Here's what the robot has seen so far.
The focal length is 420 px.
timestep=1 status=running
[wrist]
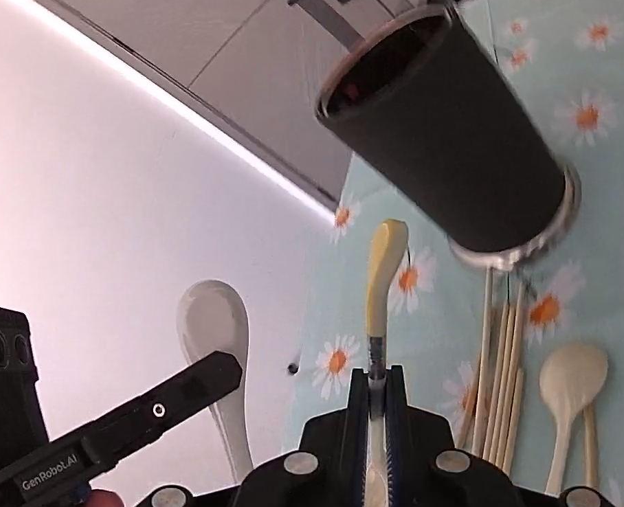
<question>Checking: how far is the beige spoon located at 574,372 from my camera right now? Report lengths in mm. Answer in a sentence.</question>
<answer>It's 196 mm away.</answer>
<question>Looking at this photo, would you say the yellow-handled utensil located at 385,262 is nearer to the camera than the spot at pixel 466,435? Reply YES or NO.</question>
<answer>YES.</answer>
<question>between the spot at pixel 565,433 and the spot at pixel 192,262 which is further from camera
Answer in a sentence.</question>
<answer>The spot at pixel 192,262 is deeper.</answer>
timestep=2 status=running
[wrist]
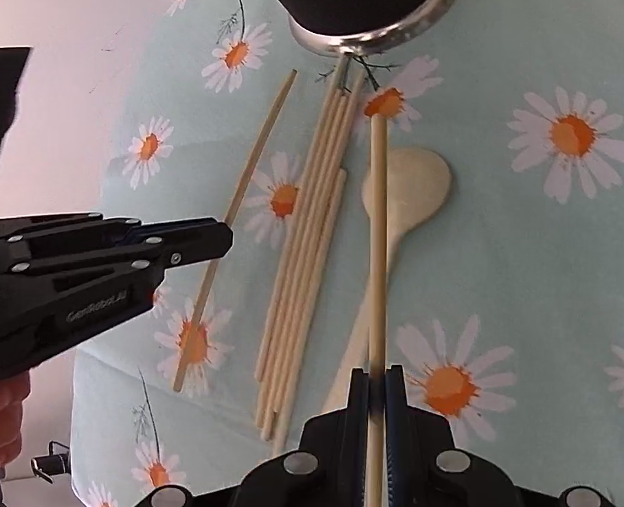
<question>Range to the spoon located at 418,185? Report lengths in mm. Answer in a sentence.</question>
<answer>Its depth is about 191 mm.</answer>
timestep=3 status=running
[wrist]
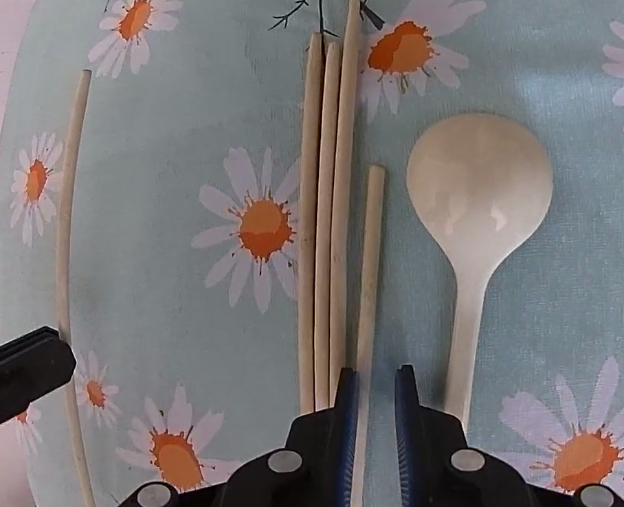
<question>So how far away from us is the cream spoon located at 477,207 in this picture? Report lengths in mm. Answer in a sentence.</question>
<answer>It's roughly 108 mm from the lens.</answer>
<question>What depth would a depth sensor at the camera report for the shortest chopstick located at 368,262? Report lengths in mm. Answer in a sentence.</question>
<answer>I'd estimate 129 mm.</answer>
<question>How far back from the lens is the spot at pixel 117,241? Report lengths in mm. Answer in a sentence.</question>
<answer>I'd estimate 167 mm.</answer>
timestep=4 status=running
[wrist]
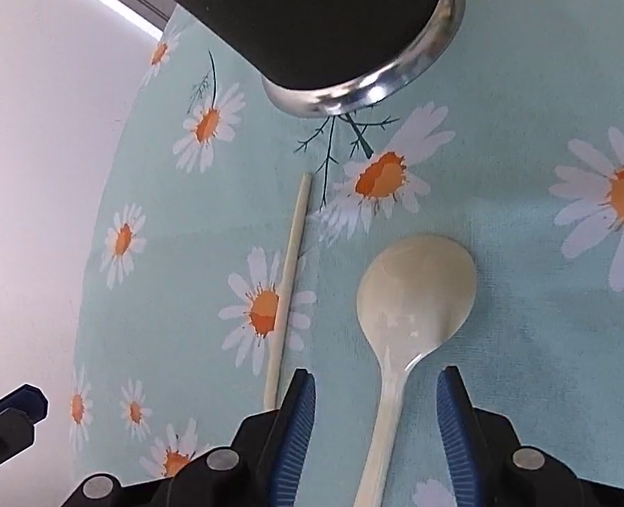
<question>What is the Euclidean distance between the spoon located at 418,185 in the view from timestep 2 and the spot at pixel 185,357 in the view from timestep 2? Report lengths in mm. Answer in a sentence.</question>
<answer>I'd say 174 mm.</answer>
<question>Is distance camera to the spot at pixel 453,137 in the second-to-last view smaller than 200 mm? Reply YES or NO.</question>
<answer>YES.</answer>
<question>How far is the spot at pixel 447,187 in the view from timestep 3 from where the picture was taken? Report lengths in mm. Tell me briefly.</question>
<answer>About 112 mm from the camera.</answer>
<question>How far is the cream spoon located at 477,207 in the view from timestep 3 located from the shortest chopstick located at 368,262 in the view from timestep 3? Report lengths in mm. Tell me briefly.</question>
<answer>Approximately 38 mm.</answer>
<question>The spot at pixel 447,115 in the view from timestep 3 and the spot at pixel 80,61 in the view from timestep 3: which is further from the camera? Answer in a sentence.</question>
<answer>The spot at pixel 80,61 in the view from timestep 3 is more distant.</answer>
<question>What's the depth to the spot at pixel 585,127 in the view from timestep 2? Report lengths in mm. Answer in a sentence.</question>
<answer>I'd estimate 163 mm.</answer>
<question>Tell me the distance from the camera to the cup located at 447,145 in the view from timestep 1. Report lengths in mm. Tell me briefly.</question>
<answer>Depth: 215 mm.</answer>
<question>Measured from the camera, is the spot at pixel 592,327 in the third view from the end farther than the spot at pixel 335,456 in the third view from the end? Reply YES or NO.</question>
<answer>YES.</answer>
